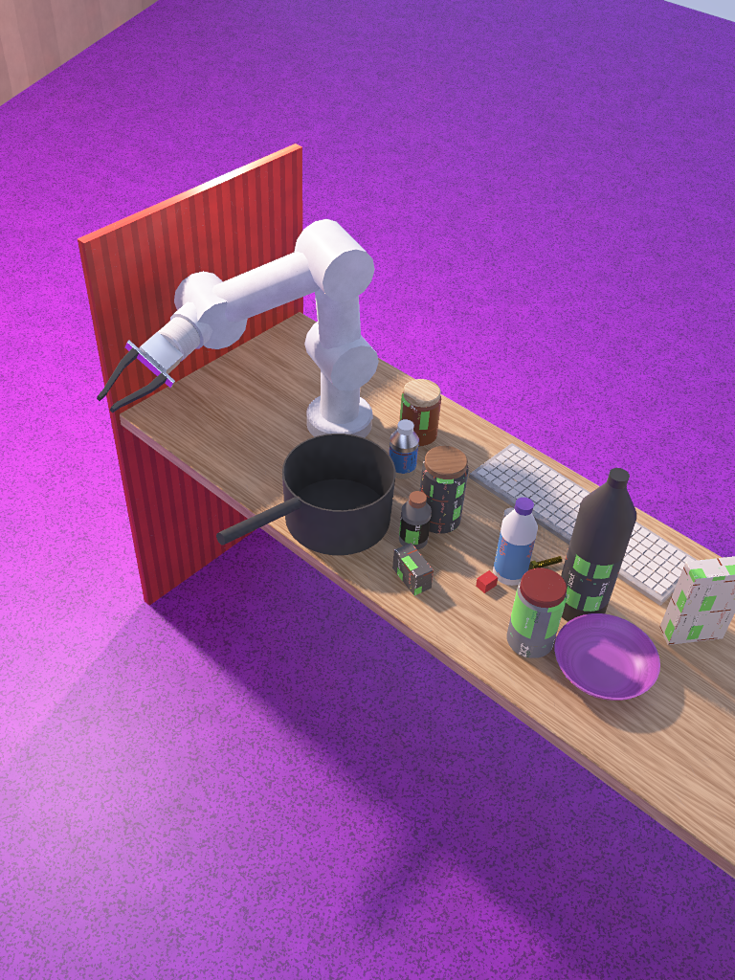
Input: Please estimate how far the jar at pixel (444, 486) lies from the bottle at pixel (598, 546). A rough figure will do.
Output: 0.3 metres.
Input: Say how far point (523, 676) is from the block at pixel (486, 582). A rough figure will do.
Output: 0.2 metres.
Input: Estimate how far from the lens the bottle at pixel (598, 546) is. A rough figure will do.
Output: 1.5 metres.
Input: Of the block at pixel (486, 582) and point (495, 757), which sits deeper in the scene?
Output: Point (495, 757).
